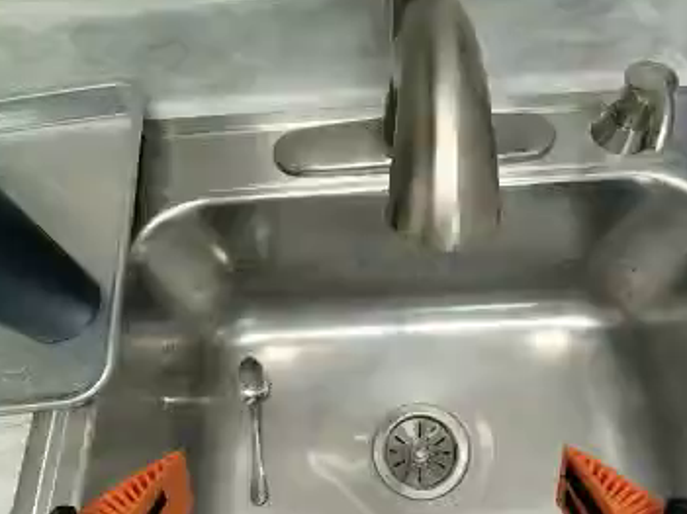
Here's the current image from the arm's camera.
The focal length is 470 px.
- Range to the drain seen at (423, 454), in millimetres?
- 502 mm
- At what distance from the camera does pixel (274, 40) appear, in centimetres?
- 48.5 cm
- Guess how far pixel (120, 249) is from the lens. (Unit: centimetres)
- 43.4 cm
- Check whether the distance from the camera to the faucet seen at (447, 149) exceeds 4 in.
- yes
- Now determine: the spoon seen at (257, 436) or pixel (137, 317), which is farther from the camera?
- the spoon seen at (257, 436)
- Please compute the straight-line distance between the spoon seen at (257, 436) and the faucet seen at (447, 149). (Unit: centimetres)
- 43.9 cm
